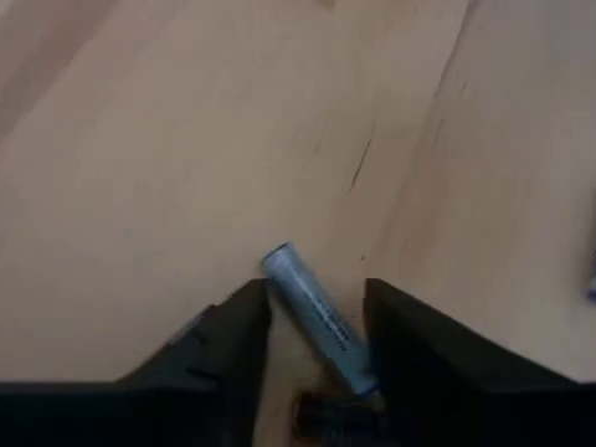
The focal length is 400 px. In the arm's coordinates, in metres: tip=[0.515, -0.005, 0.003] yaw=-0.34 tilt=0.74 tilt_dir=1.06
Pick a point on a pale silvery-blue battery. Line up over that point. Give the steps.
Pale silvery-blue battery: pixel (316, 316)
Spot straight below the gripper: (312, 297)
Gap right in the picture ≈ -0.004 m
Gap up in the picture ≈ -0.008 m
Picture right, in the arm's axes = (cos(yaw), sin(yaw)) = (cos(-0.34), sin(-0.34)) = (0.943, -0.333)
Picture up, in the arm's axes = (-sin(yaw), cos(yaw)) = (0.333, 0.943)
Move = gap right × picture right + gap up × picture up = -0.004 × (0.943, -0.333) + (-0.008) × (0.333, 0.943) = (-0.006, -0.006) m
Goal = tip + move = (0.515, -0.005) + (-0.006, -0.006) = (0.509, -0.011) m
Length of the move = √((-0.006)² + (-0.006)²) = 0.008 m
Already lined up (within 0.02 m)? 0.008 < 0.02, so yes
